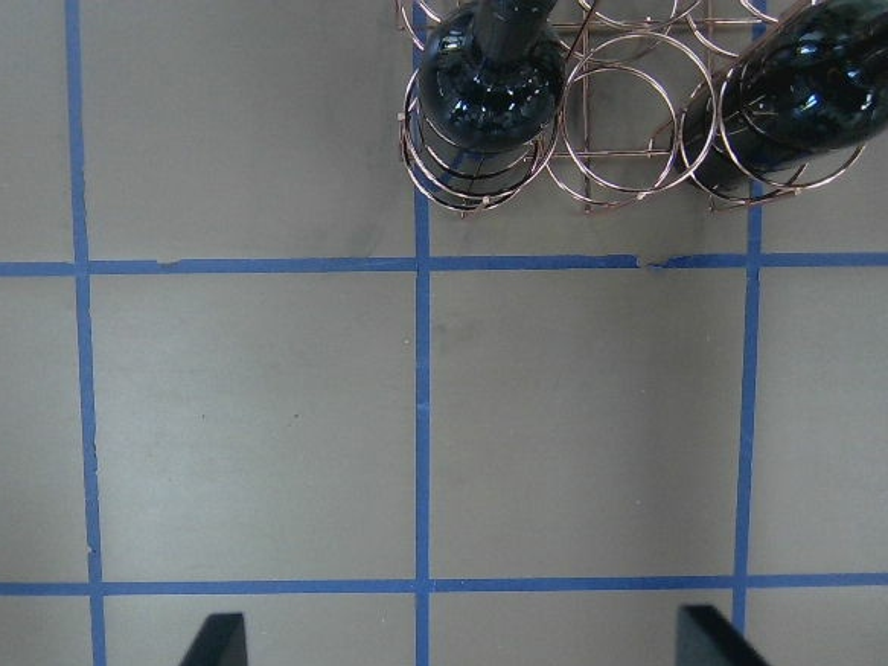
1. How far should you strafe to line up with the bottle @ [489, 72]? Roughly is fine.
About 1 inch to the right, I think.
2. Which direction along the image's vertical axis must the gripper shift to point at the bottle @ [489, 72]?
Looks like up.
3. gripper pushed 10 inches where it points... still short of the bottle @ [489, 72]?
no
